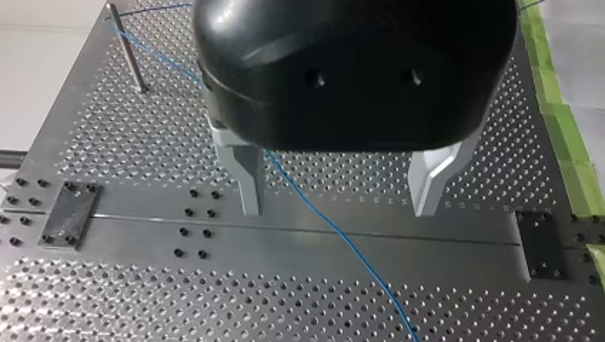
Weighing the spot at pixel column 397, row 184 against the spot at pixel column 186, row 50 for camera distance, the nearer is the spot at pixel column 397, row 184.
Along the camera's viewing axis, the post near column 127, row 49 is 642 millimetres out.
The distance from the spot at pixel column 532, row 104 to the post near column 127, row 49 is 645 millimetres.
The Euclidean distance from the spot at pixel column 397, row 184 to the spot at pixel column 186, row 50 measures 441 millimetres.
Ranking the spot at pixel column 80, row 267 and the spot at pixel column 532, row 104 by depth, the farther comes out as the spot at pixel column 532, row 104.
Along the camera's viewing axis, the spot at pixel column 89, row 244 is 559 millimetres out.
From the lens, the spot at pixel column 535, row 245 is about 573 millimetres away.
